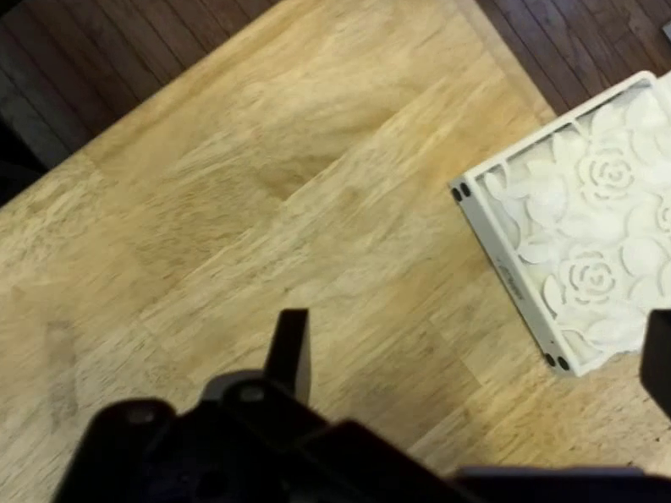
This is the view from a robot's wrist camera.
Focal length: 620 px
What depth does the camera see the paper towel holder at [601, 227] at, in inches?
The camera is 16.2 inches from the paper towel holder at [601, 227].
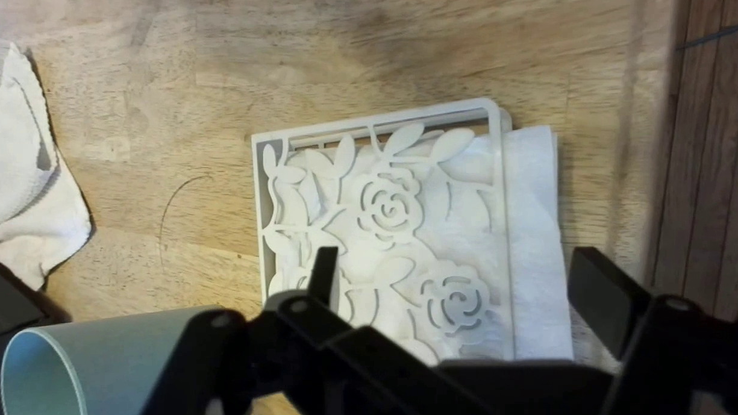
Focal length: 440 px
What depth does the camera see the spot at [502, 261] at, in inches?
The camera is 8.6 inches from the spot at [502, 261].
